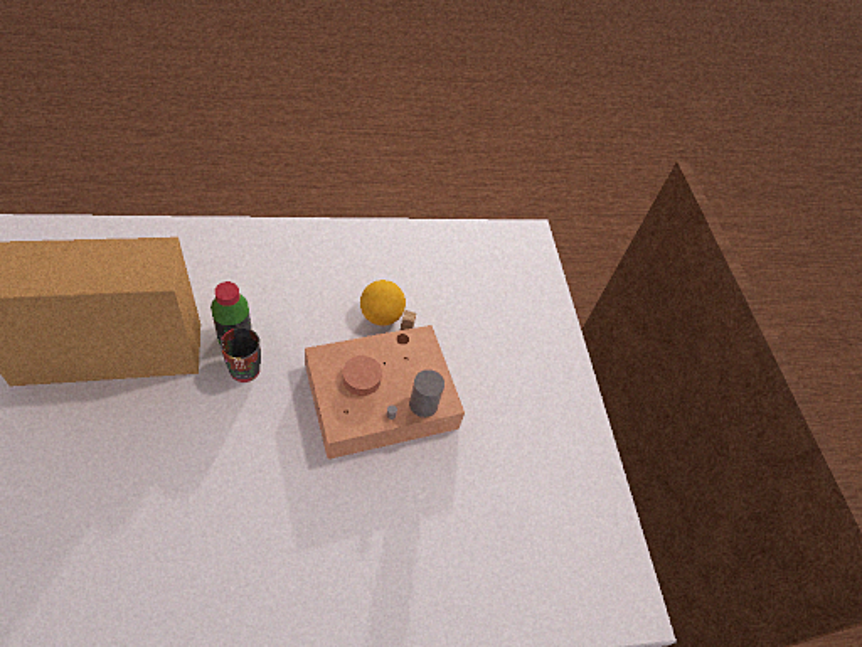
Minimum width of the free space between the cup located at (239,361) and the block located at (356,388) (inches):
2.2 in
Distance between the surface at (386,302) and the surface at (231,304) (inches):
8.2 in
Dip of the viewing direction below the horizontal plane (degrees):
54 degrees
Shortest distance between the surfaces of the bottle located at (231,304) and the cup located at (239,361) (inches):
0.3 in
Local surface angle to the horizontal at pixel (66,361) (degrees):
90 degrees
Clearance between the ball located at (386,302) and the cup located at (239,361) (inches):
6.1 in
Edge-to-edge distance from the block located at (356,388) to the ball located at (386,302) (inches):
1.1 in
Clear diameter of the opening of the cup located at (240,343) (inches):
1.8 in
